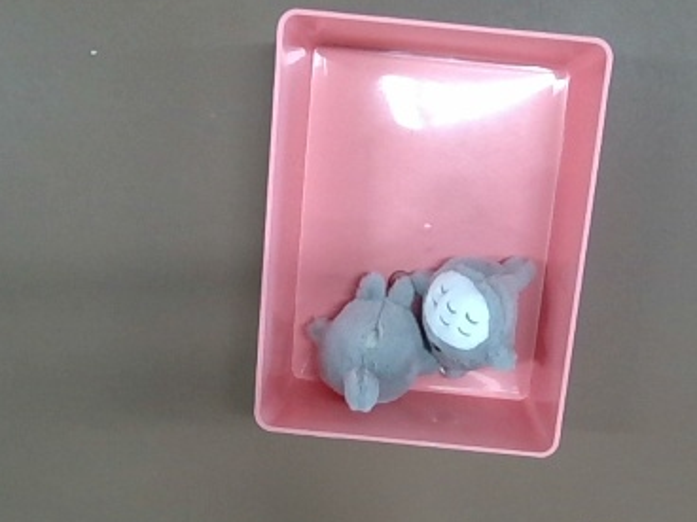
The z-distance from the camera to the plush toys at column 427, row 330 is 60.5cm.
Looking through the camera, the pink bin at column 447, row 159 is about 63.1cm away.
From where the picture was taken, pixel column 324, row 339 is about 62.2cm away.
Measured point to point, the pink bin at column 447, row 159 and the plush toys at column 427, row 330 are 14.9cm apart.
